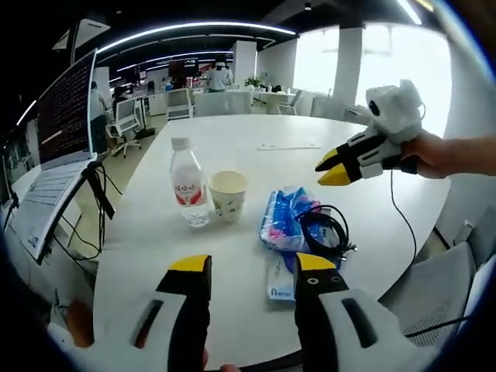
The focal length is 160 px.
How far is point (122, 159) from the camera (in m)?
2.09
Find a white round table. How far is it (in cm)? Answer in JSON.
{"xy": [256, 132], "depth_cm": 75.7}
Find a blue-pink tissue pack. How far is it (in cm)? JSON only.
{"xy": [284, 217], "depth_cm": 29.4}
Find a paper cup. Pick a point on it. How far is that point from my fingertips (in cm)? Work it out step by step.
Where the fingertips would meet: pixel (249, 248), depth ≈ 12.4 cm
Paper cup: pixel (227, 194), depth ≈ 26.6 cm
Ahead = object depth - fingertip depth = 26.6 - 12.4 = 14.2 cm
Right of the fingertips ≈ -3.9 cm
Down from the fingertips ≈ -3.4 cm
Total distance = sqrt(ahead^2 + right^2 + down^2) = sqrt(14.2^2 + (-3.9)^2 + (-3.4)^2) = 15.1 cm
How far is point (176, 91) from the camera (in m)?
2.10
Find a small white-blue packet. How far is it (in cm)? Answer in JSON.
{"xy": [280, 280], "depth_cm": 21.2}
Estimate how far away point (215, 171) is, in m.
0.46
